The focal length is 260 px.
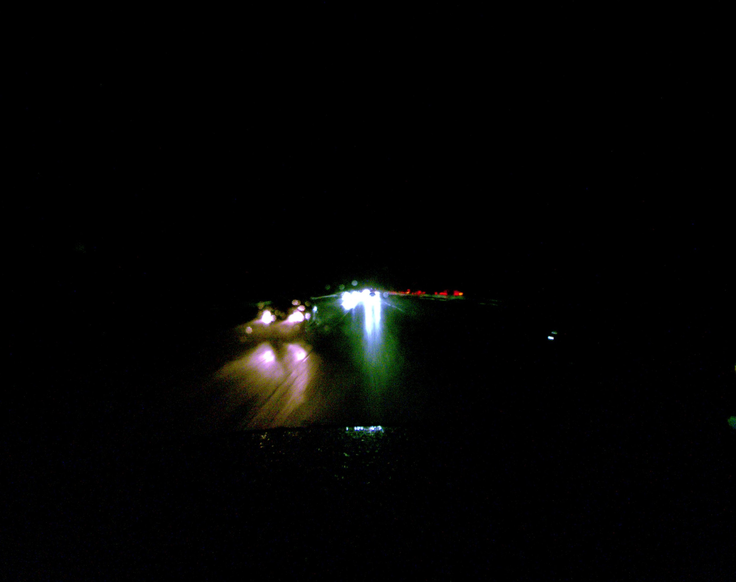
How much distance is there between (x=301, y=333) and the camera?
32.8ft

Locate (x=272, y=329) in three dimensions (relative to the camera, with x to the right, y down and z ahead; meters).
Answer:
(-3.63, 1.33, 9.72)

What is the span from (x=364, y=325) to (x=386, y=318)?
3.22 meters

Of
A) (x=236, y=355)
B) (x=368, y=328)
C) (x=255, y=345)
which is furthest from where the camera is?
(x=368, y=328)

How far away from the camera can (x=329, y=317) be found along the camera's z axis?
685 inches

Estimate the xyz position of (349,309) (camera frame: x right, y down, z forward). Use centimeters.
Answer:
(-180, 147, 2394)

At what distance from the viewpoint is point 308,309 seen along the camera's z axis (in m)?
12.0

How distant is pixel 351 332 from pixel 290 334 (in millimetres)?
2423

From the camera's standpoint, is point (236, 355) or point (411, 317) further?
point (411, 317)

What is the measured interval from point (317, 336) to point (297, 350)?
2335 mm

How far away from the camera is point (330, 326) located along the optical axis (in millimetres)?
12956

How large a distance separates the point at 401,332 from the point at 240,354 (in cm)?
581

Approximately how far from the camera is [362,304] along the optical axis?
107ft

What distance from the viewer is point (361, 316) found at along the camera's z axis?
17.6 m

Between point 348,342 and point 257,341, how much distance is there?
11.1 ft

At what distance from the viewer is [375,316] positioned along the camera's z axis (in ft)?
55.8

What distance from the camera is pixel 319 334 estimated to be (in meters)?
10.5

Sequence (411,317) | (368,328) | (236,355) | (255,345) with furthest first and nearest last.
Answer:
1. (411,317)
2. (368,328)
3. (255,345)
4. (236,355)

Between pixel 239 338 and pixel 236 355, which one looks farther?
pixel 239 338

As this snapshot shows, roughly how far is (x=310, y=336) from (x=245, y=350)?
265cm

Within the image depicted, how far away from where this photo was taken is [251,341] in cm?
945

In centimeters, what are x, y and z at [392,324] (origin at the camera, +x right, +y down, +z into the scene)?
(118, 152, 1311)
